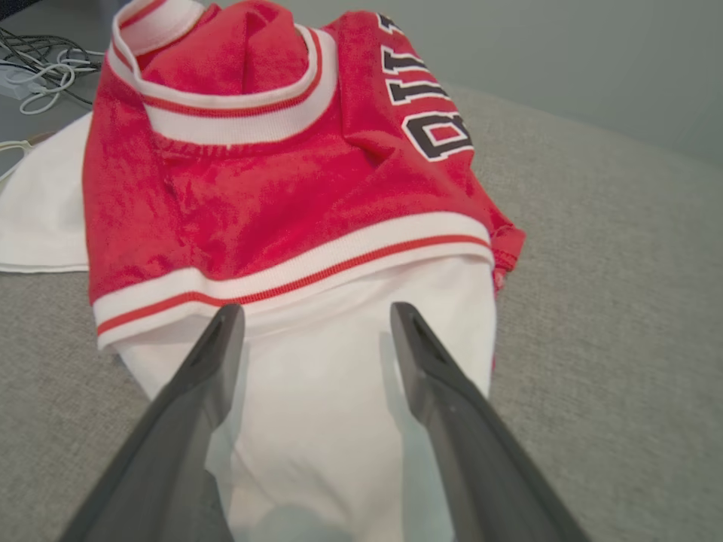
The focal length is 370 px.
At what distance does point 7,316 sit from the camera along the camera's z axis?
0.130 m

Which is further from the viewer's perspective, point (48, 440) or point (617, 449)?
point (617, 449)

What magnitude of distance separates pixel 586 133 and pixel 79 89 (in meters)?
1.139

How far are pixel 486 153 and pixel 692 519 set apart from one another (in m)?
0.196

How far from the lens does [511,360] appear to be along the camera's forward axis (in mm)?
144

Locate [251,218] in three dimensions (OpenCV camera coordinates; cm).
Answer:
(-4.3, -2.0, 14.1)

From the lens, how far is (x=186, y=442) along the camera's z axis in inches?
2.49

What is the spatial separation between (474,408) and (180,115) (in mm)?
150

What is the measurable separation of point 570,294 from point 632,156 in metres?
0.161

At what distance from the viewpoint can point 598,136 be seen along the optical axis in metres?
0.276

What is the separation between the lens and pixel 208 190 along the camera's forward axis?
0.146m

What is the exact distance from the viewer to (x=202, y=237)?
13.9cm

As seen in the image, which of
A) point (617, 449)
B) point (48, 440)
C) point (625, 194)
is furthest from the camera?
point (625, 194)

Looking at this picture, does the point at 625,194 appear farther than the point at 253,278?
Yes

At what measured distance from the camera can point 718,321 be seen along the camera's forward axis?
173mm

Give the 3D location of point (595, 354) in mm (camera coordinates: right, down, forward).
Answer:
(93, 33, 151)

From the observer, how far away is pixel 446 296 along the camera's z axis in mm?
128

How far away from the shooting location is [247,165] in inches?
6.13

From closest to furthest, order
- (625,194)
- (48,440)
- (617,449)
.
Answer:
1. (48,440)
2. (617,449)
3. (625,194)

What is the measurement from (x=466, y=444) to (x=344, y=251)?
0.267 ft

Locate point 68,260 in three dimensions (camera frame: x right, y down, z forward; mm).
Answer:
(-128, -5, 147)

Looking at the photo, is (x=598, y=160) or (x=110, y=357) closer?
(x=110, y=357)

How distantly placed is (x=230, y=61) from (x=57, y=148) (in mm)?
105
